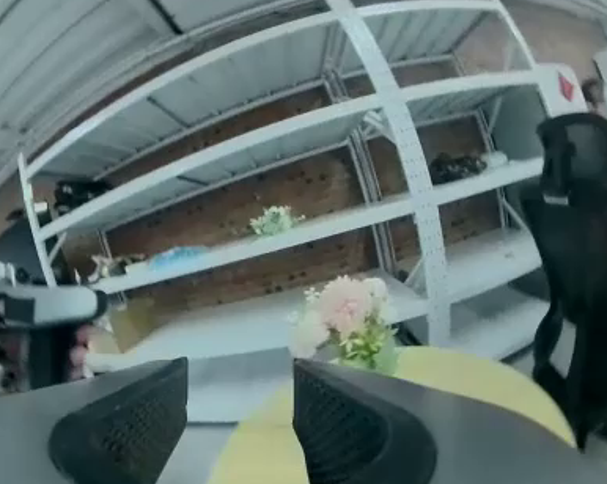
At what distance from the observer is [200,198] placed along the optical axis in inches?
59.82

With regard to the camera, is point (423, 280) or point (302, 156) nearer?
point (423, 280)

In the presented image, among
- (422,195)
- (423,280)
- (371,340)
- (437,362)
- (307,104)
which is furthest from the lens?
(307,104)

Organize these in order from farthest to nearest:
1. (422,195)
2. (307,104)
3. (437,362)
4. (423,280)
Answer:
1. (307,104)
2. (423,280)
3. (422,195)
4. (437,362)

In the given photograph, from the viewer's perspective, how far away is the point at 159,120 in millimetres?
1108

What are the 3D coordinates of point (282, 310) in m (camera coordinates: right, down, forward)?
(-0.111, 0.386, 1.315)

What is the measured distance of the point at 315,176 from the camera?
1.547 metres

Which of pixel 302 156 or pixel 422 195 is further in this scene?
pixel 302 156

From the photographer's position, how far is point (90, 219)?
0.954 metres

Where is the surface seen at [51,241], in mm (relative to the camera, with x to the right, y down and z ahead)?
(-1629, -19, 1004)

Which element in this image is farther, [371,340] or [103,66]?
[103,66]

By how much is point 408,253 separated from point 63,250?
288.0 cm

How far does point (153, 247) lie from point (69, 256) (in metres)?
0.969

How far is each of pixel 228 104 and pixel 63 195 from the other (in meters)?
1.120

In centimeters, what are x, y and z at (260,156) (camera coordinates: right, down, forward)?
(-20.8, -44.1, 116.9)

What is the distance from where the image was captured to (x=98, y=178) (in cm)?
139.1

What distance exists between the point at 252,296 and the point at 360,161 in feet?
3.764

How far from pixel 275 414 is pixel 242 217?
1285 mm

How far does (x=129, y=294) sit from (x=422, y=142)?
2.483m

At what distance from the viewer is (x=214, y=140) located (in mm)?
1460

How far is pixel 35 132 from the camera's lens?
1.218m

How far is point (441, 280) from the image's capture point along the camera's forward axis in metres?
0.980

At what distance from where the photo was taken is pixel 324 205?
1579mm
